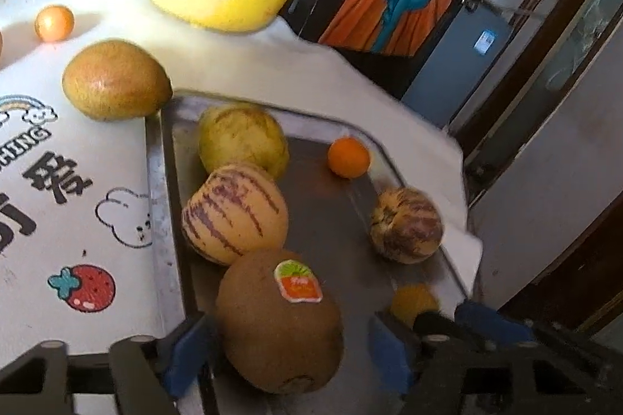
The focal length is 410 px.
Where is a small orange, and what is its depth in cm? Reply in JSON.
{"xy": [347, 158], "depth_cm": 30.9}
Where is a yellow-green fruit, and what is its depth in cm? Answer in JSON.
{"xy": [241, 139], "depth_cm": 22.6}
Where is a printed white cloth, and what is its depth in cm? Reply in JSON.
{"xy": [5, 223], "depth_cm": 16.7}
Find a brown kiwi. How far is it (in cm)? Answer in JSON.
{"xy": [279, 323], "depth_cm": 13.1}
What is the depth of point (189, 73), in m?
0.340
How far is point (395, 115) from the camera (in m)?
0.496
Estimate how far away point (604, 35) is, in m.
1.123
